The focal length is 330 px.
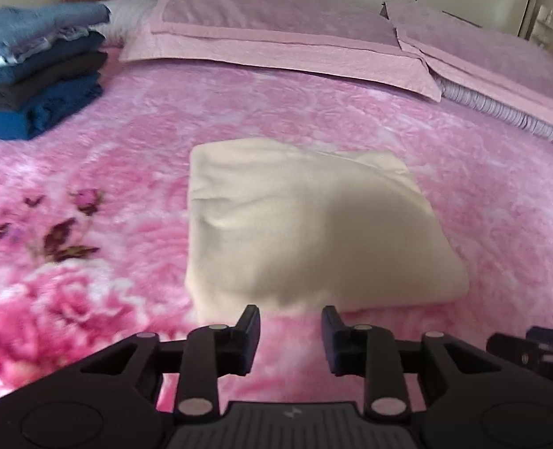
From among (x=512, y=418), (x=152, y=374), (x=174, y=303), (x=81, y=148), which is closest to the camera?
(x=512, y=418)

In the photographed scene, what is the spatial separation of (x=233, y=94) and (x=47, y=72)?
0.329 m

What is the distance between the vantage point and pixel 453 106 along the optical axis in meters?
0.702

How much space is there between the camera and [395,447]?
0.151ft

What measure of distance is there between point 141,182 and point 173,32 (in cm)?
45.4

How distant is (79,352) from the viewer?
18.8cm

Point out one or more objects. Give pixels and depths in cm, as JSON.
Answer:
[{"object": "bed", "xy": [498, 198], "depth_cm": 43.1}, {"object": "pillows", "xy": [282, 34], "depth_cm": 61.3}]

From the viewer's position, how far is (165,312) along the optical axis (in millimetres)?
227

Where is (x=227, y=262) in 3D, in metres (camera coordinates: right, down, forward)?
(-0.035, 0.027, 0.234)

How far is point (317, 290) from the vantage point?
0.783 ft

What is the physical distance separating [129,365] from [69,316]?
18.0 cm

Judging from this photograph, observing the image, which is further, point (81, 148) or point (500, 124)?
point (500, 124)

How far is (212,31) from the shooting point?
607 millimetres

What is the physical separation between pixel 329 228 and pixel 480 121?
66.5 centimetres

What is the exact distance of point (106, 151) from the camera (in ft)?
1.242

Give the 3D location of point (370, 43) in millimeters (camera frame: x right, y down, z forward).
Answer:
(196, -395, 620)

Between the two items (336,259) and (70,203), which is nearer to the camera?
(336,259)

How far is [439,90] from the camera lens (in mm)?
636
